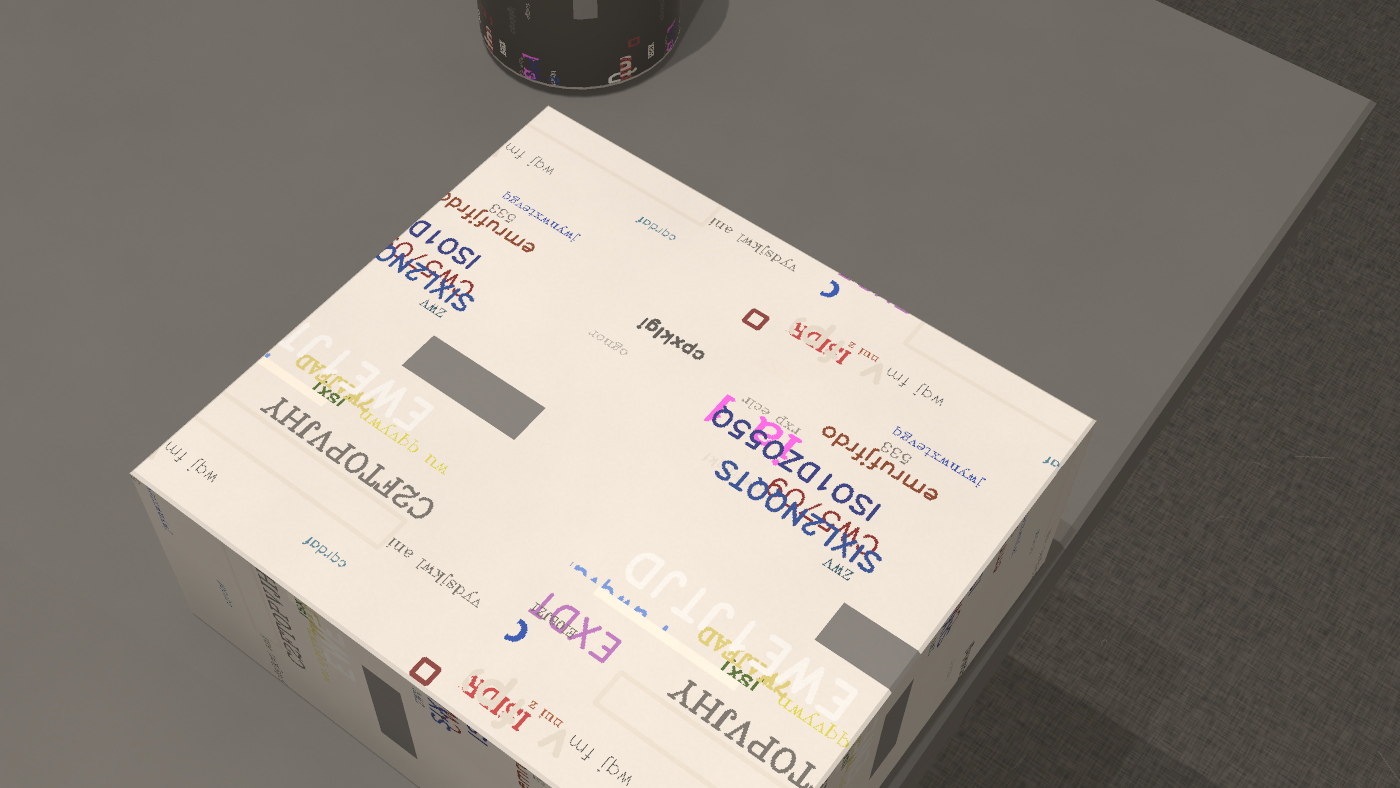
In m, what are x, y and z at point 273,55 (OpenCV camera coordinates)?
(-0.138, -0.109, 0.558)

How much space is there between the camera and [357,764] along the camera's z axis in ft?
1.370

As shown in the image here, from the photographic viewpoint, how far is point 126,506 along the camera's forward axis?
0.458m

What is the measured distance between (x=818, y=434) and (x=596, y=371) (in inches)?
2.13

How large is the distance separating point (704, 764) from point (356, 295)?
0.146 m

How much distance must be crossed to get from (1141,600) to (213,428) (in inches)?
41.63

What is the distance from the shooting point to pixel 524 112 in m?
0.546

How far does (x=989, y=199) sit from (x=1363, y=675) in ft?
3.014

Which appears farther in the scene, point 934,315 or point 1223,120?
point 1223,120

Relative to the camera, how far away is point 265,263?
508 millimetres

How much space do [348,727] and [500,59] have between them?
0.757 ft

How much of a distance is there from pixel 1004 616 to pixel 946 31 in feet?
0.715

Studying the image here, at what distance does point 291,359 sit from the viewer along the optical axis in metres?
0.405

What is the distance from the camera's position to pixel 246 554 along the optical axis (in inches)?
14.74

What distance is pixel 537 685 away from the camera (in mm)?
358

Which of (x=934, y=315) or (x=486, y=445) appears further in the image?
(x=934, y=315)

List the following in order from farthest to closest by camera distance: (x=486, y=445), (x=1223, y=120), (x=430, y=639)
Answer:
1. (x=1223, y=120)
2. (x=486, y=445)
3. (x=430, y=639)

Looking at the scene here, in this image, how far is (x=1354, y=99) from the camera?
0.558 m

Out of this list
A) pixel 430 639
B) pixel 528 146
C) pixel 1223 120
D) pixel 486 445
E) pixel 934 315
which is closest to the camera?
pixel 430 639

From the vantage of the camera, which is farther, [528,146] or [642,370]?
[528,146]

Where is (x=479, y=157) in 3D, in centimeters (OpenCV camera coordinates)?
(-6.8, -7.3, 53.4)

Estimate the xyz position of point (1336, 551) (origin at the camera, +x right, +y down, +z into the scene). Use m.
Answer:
(0.503, 0.124, 1.367)

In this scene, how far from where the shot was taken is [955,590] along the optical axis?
374 millimetres
